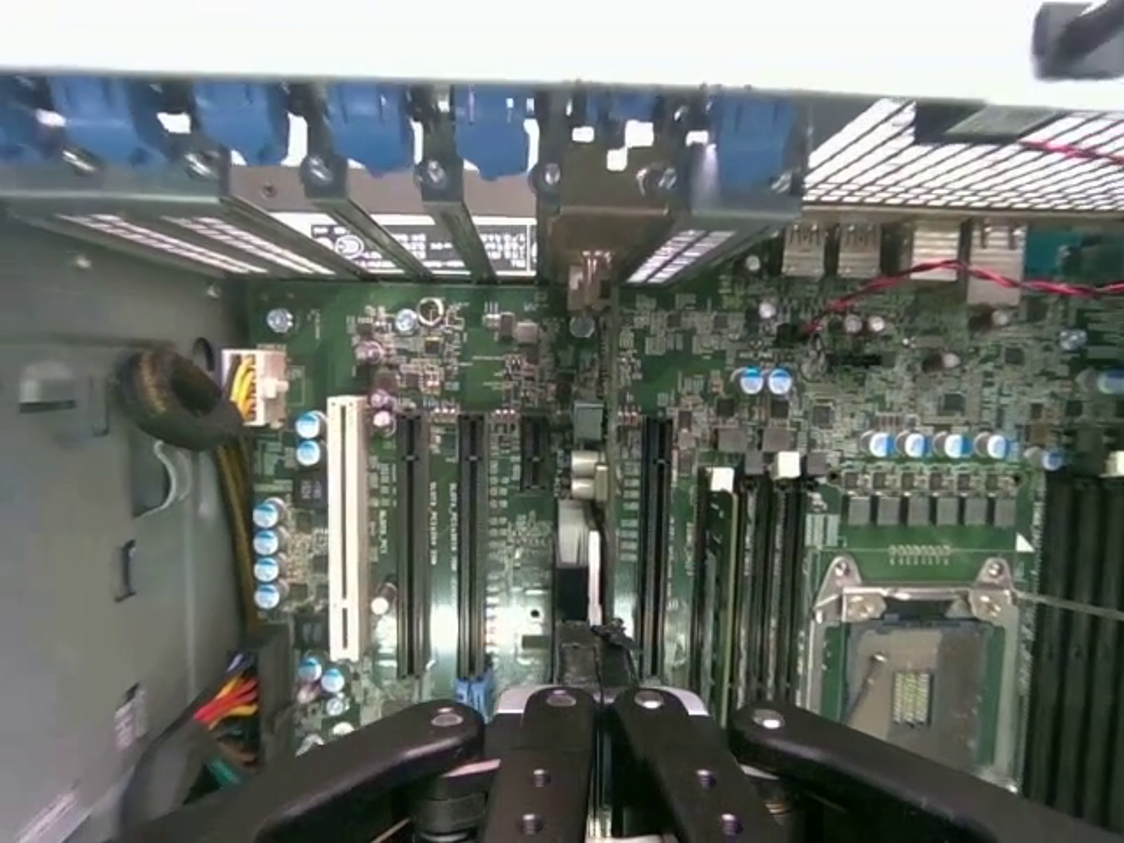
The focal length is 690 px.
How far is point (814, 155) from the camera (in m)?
0.15
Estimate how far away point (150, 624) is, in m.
0.19
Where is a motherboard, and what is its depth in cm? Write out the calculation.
Location: (778, 478)
Edges: (256, 488), (1042, 528)
Size in pixels = √((1042 − 256)² + (528 − 488)²) = 787 px
Actual size ≈ 27.3 cm
Distance from the camera = focal length × actual size / size in pixels = 690 × 27.3 / 787 = 23.9 cm
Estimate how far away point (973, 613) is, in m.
0.24
